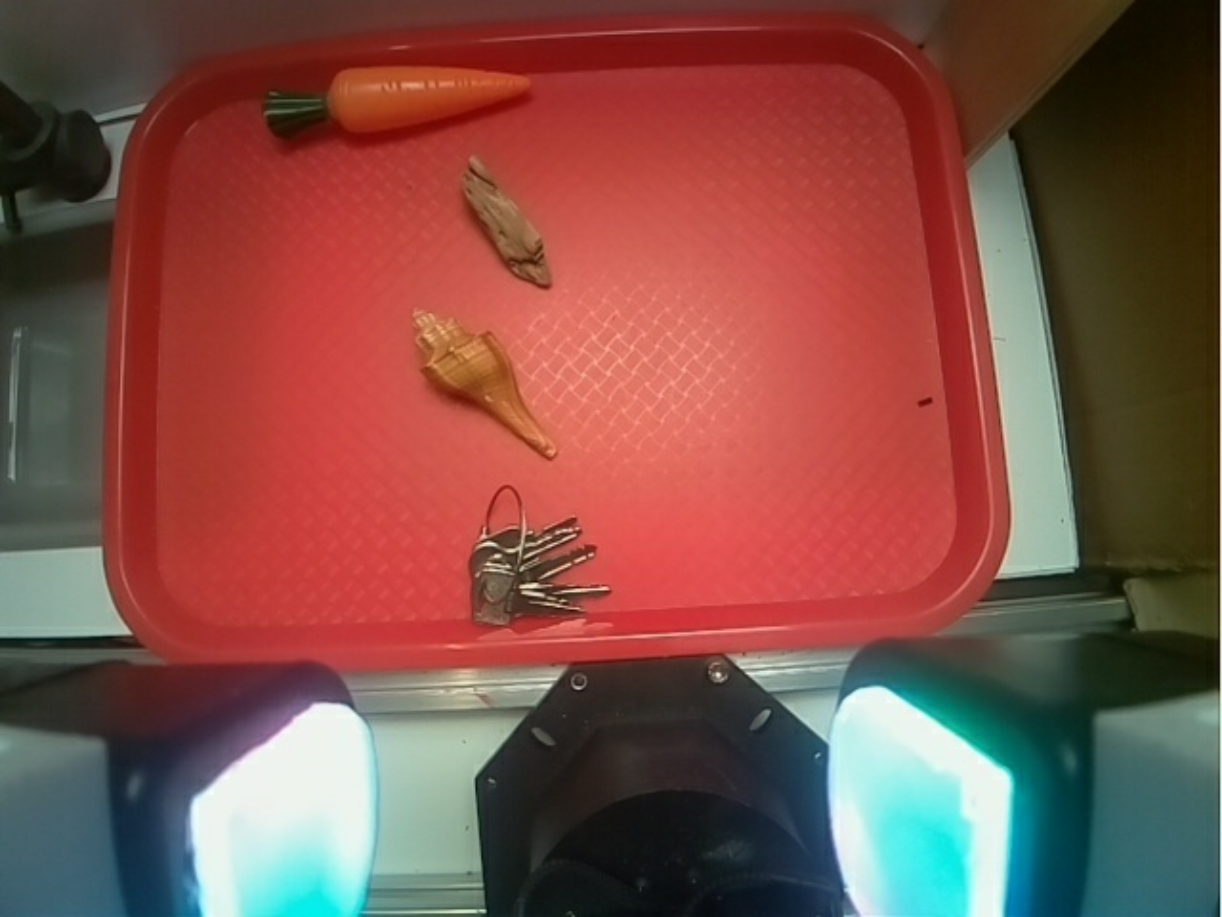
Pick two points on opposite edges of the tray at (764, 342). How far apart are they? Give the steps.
Actual size ≈ 41.5 cm
Edges: (107, 370), (984, 318)
Size in the image = √((984 − 107)² + (370 − 318)²) = 879 px
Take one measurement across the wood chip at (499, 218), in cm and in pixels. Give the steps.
Actual size ≈ 6.6 cm
Edges: (465, 170), (549, 286)
Size in the image = √((549 − 465)² + (286 − 170)²) = 143 px
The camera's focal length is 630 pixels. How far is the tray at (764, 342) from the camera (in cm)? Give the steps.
Distance = focal length × actual size / size in the image = 630 × 41.5 / 879 = 29.7 cm
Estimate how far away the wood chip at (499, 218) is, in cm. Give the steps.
Distance = focal length × actual size / size in the image = 630 × 6.6 / 143 = 29.1 cm
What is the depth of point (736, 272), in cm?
30.0
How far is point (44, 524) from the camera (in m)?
0.30
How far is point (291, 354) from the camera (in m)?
0.30
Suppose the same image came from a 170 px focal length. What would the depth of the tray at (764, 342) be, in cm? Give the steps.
Distance = focal length × actual size / size in the image = 170 × 41.5 / 879 = 8.0 cm
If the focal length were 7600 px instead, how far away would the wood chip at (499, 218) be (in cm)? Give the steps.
Distance = focal length × actual size / size in the image = 7600 × 6.6 / 143 = 350.8 cm
